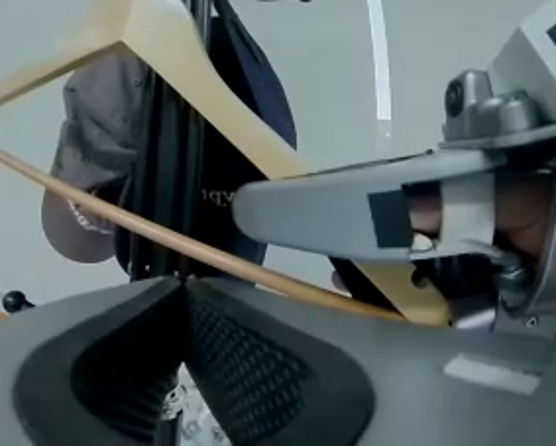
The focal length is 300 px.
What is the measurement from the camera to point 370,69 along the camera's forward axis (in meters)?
0.685

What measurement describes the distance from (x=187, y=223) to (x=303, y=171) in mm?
106

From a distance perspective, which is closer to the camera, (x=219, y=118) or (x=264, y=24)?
(x=219, y=118)

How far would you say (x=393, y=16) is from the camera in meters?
0.673

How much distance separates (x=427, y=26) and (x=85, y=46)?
34.38 inches

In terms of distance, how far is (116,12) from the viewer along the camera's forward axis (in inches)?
5.16

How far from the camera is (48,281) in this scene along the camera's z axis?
26.24 inches

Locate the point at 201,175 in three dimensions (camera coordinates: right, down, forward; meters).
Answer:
(-0.055, -0.033, 0.212)

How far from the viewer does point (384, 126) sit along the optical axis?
0.713 meters

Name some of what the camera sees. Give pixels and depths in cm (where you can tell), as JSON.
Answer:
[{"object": "grey cap", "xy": [93, 177], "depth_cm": 21.8}, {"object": "hanger", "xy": [140, 28]}]

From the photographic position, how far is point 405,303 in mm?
147

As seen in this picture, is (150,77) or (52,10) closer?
(150,77)

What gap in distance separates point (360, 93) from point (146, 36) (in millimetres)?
655

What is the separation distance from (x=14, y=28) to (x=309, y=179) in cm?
101.7

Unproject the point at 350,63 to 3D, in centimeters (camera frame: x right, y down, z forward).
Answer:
(19.7, -37.2, 67.5)

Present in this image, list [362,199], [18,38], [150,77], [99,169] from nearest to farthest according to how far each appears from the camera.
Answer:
[362,199]
[150,77]
[99,169]
[18,38]

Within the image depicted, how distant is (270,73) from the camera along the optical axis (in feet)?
0.819

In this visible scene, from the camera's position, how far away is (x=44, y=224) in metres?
0.286
